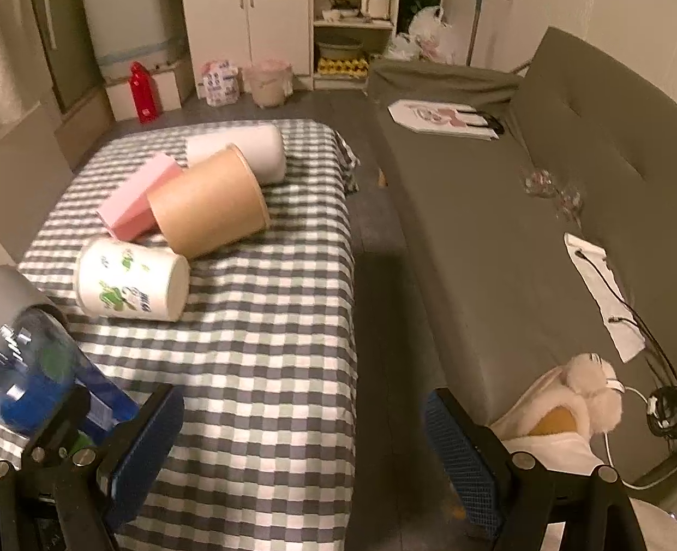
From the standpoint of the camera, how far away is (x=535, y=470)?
6.7 cm

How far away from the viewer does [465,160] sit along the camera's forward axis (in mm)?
826

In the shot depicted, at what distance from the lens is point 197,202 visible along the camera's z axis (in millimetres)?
250

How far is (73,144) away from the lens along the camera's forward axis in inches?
49.80

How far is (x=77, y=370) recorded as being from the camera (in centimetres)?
13.1

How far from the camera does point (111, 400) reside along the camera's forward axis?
0.515 feet

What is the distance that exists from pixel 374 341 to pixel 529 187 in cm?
58.2

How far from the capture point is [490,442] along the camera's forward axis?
8.0 centimetres

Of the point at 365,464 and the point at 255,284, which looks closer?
the point at 255,284

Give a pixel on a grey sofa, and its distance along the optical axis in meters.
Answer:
(550, 191), 0.741 meters

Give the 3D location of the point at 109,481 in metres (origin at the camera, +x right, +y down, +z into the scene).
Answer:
(-0.054, 0.049, 0.055)

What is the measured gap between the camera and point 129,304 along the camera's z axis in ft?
0.692

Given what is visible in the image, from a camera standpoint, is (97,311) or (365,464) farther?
(365,464)

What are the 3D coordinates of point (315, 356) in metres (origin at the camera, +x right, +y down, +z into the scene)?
(-0.016, 0.059, 0.242)

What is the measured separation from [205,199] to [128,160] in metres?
0.283

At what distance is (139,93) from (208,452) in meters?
1.978

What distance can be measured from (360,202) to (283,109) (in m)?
0.860

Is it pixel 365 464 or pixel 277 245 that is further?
pixel 365 464
